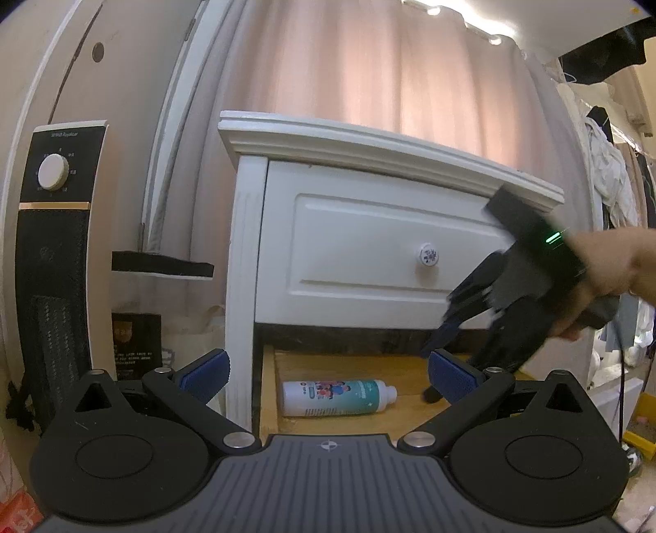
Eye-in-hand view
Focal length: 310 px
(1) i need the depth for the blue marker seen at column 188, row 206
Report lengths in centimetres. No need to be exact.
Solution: not in the image
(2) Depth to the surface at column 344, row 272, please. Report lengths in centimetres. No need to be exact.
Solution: 35
